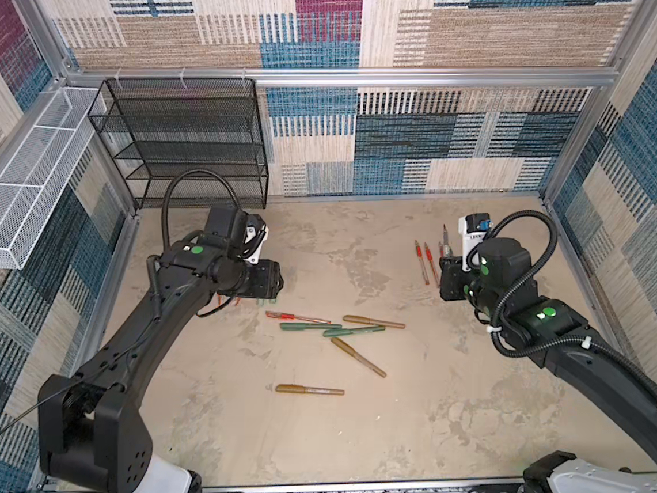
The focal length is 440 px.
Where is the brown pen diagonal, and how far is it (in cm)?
(353, 353), 92.8 cm
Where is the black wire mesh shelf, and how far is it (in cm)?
(175, 142), 111.7 cm
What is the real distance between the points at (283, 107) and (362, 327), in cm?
54.8
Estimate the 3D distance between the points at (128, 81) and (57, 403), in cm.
72.9
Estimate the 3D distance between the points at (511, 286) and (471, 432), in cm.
39.3
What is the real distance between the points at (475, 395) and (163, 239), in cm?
66.5
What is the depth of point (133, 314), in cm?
51.2
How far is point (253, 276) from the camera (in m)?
0.734
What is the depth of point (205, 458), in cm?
81.2
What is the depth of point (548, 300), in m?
0.602
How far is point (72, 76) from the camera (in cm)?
93.3
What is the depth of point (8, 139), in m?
0.792
